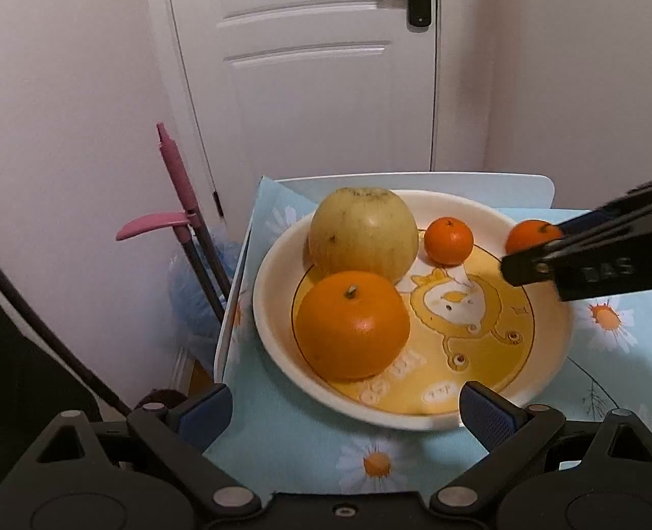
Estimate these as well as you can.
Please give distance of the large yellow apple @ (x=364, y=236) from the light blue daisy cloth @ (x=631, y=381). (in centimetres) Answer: Just about 20.9 centimetres.
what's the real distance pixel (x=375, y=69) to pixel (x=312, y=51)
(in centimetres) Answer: About 19.5 centimetres apart.
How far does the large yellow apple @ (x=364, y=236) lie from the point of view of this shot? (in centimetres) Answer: It's about 22.7 centimetres away.
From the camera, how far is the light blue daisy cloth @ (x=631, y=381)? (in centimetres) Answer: Estimated at 18.6 centimetres.
